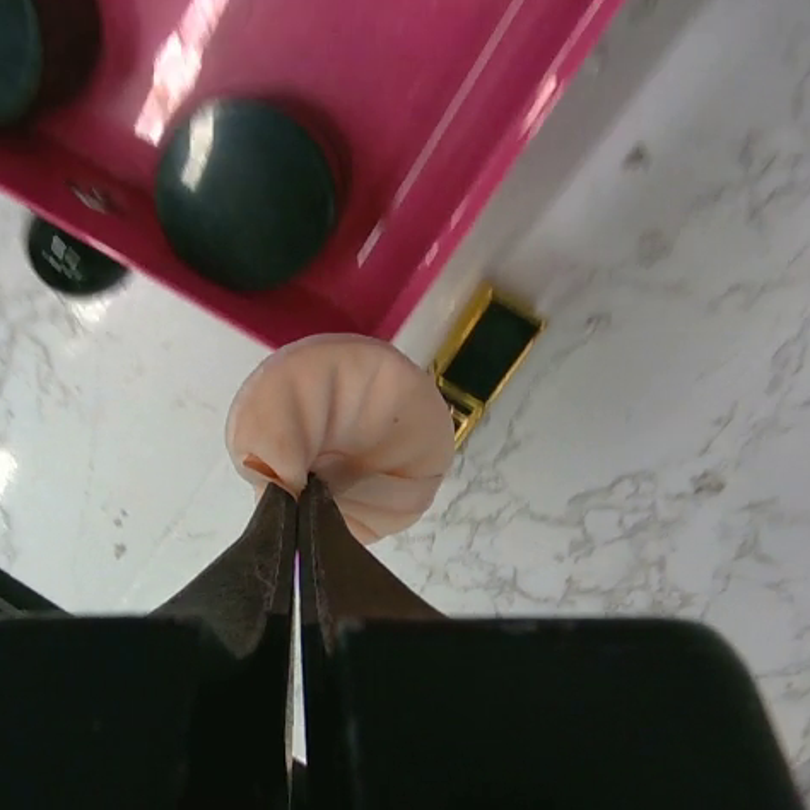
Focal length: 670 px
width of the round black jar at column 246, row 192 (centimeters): 4.4
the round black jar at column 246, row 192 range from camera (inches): 6.2
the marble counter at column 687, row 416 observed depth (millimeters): 252
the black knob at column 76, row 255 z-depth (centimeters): 17.7
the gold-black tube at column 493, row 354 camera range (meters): 0.231
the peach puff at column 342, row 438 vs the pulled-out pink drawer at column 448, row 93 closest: peach puff
